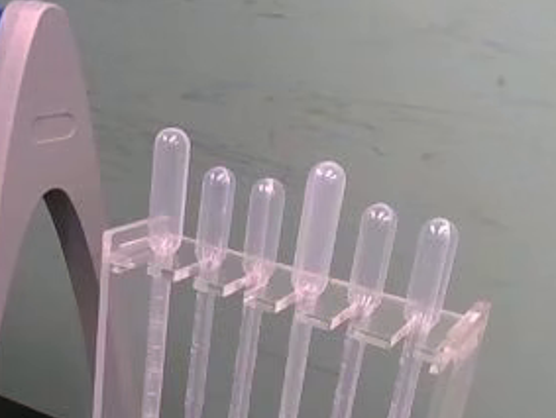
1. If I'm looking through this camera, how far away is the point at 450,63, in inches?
25.3 in
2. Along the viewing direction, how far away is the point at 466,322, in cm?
28.5 cm
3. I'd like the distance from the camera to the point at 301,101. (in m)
0.706 m
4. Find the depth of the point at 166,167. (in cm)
32.1 cm
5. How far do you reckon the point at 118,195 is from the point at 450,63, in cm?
36.7 cm
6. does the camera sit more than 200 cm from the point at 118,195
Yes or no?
no
